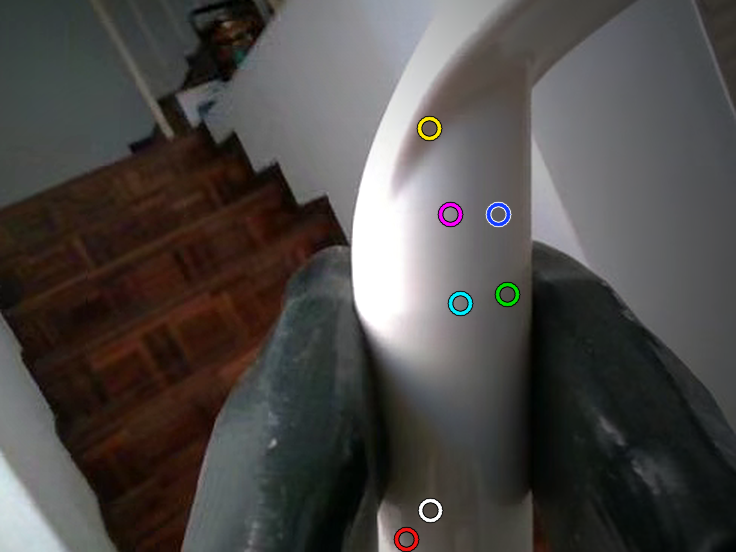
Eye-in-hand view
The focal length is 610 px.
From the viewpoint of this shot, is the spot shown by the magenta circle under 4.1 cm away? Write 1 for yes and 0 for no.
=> 0
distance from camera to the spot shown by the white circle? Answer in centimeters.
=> 7.7
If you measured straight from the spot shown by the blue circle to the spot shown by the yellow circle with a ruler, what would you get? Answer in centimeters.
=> 1.2
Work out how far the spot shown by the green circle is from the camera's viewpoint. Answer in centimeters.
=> 6.6
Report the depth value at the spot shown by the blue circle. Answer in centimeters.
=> 6.4
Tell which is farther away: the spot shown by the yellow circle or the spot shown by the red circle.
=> spot shown by the red circle
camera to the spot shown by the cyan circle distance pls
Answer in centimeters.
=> 6.5
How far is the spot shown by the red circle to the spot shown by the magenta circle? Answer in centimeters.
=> 4.5
